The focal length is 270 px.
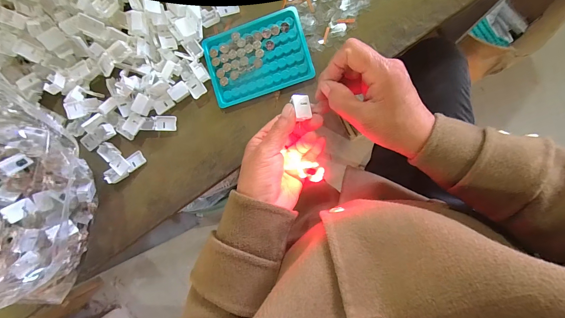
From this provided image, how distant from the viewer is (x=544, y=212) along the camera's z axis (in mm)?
222

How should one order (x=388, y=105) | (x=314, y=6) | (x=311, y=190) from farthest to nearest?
(x=311, y=190) → (x=314, y=6) → (x=388, y=105)

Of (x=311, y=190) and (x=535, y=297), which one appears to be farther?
(x=311, y=190)

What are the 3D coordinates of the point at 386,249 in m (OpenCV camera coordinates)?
(0.078, 0.068, 0.196)

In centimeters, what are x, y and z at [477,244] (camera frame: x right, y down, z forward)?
(12.3, 5.4, 16.4)

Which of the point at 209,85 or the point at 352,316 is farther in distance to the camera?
the point at 209,85

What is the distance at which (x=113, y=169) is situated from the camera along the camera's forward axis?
0.361 meters

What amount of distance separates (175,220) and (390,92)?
0.869 metres

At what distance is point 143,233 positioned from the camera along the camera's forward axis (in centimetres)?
37.0

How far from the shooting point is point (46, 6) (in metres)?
0.354

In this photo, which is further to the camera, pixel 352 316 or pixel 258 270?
pixel 258 270

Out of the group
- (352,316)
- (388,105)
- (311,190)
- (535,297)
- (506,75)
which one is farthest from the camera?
(506,75)

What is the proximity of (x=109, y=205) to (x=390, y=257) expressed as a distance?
1.206 feet

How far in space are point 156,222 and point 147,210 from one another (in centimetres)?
2.1

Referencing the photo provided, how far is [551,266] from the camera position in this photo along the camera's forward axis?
0.445ft

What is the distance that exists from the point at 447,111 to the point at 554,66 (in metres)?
0.922

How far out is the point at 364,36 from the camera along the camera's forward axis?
0.318 meters

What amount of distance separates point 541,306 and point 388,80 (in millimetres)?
174

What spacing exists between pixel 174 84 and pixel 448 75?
1.190 ft

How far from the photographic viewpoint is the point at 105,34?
13.33 inches

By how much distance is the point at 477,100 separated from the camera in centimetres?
89.8

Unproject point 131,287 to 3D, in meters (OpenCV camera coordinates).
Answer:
(-0.631, 0.536, 1.139)

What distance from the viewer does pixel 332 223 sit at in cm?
22.1
